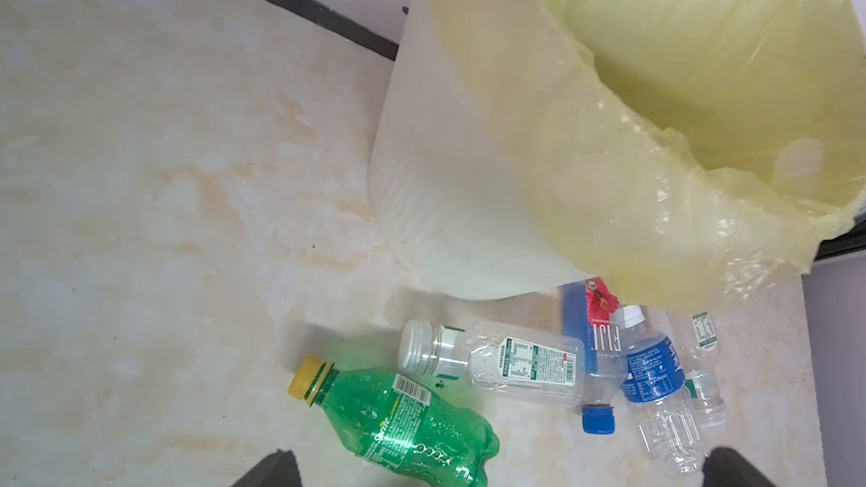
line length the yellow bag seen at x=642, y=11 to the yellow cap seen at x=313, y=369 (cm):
37.3
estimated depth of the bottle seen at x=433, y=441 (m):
0.315
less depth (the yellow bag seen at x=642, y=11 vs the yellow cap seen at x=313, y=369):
yellow cap
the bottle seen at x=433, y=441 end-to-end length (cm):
15.5
